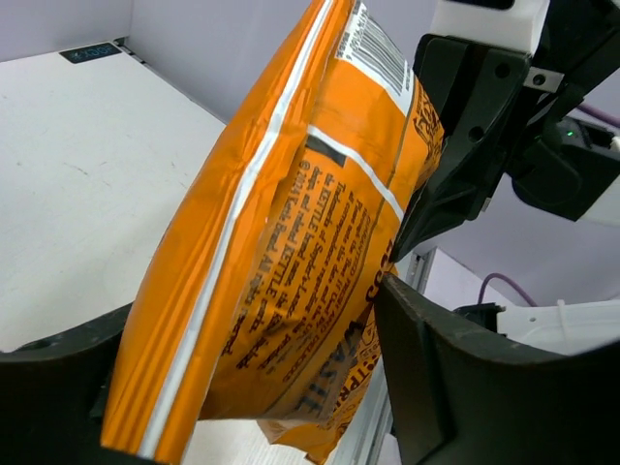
**Question:** How far off is the spot at column 309, row 219 from whoever took this picture in millimeters?
**Answer:** 99 mm

**Question:** How far off is the spot at column 167, row 322 from whoever took this picture in millimeters?
**Answer:** 72 mm

**Question:** How far off is the spot at column 119, row 244 from whoever took this picture in millimeters?
**Answer:** 465 mm

**Question:** How far off is the spot at column 52, row 145 from whoever took this picture in millimeters?
**Answer:** 511 mm

